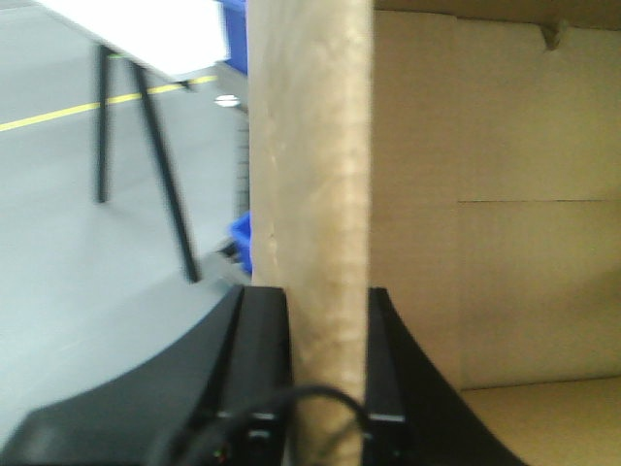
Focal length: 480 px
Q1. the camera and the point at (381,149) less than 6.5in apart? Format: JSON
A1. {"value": false}

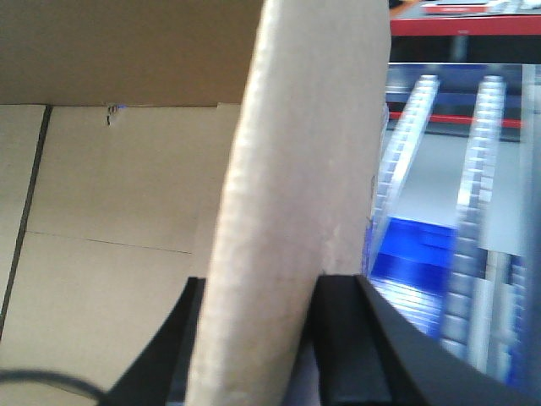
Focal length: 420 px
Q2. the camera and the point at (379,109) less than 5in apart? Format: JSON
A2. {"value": false}

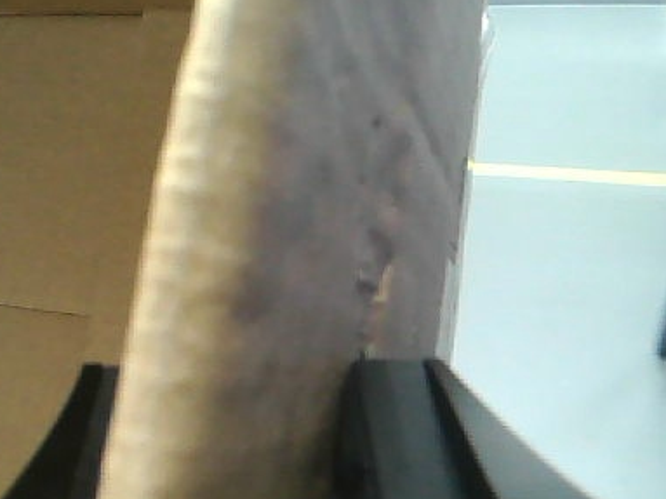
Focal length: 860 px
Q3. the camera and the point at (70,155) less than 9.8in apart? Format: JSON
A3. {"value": false}

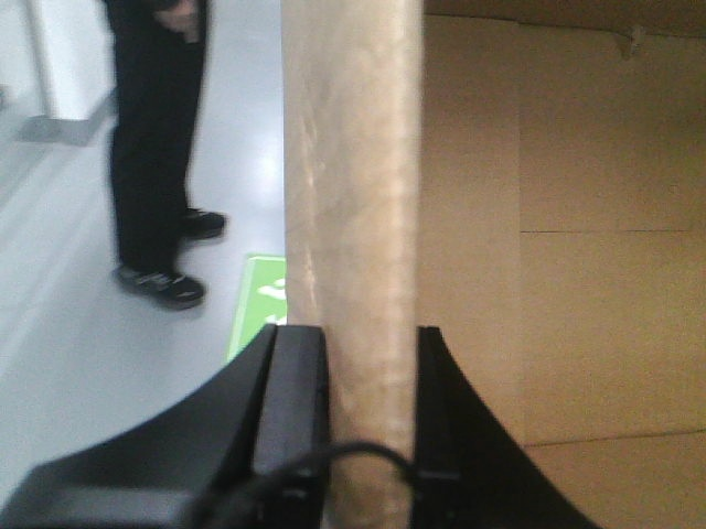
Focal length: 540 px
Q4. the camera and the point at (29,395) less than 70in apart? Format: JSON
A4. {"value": true}

